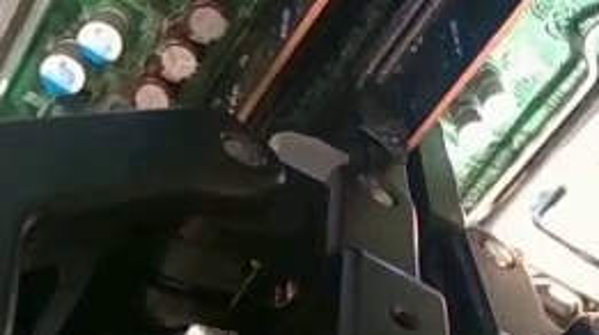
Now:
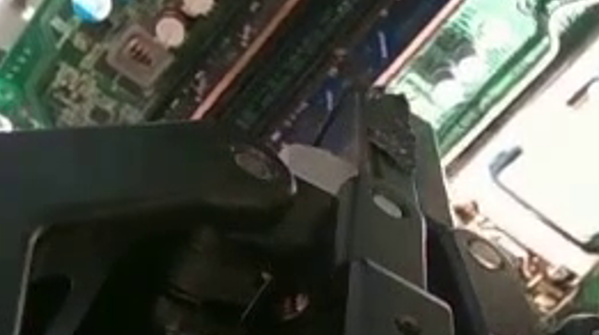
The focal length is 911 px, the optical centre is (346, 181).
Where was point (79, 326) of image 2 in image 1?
on the gripper
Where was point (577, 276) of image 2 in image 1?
out of view
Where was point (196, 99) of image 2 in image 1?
hidden
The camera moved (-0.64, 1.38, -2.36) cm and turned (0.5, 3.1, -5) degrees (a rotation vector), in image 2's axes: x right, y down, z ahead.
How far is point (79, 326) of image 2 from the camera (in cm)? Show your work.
Match in image 1: it moves with the camera, so can't triangulate
Depth ≈ 9.8 cm
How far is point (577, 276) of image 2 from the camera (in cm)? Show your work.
Match in image 1: out of view, so can't triangulate
Depth ≈ 22.9 cm
